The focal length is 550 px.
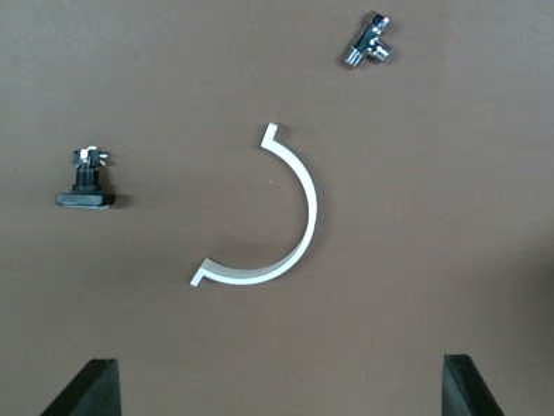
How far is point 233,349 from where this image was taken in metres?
0.639

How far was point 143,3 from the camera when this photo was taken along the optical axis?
561mm

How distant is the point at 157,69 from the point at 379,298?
0.344 m

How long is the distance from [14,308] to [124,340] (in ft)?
0.430

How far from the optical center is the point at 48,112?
1.964ft

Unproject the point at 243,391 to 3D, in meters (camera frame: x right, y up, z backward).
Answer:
(-0.037, -0.209, -0.649)

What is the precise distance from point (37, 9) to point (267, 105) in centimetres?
26.1

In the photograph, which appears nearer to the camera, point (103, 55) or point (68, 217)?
point (103, 55)

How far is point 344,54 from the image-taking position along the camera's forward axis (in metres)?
0.551

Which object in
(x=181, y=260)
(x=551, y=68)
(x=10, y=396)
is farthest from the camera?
(x=10, y=396)

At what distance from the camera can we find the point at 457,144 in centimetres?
56.0

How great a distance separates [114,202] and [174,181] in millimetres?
71

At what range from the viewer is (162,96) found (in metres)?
0.582

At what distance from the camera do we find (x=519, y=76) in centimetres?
53.7

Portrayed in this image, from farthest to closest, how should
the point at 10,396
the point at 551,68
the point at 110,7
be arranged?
the point at 10,396 > the point at 110,7 > the point at 551,68

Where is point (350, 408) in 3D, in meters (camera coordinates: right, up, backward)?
(0.085, -0.228, -0.640)

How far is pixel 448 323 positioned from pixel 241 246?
0.245 meters

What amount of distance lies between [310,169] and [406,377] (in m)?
0.260

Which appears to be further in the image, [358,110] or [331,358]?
[331,358]

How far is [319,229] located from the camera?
0.596 metres

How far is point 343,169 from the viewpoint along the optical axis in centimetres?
57.9

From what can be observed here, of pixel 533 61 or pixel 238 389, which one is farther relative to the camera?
pixel 238 389

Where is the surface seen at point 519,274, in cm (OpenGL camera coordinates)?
(26.5, -7.2, -58.4)
